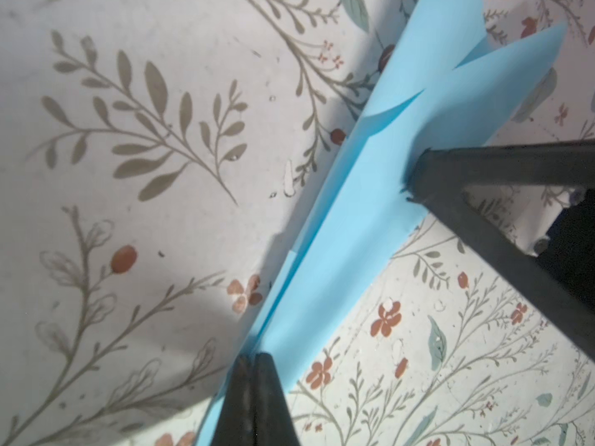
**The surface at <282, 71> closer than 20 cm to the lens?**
yep

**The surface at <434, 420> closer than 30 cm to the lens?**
yep

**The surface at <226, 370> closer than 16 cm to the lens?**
yep

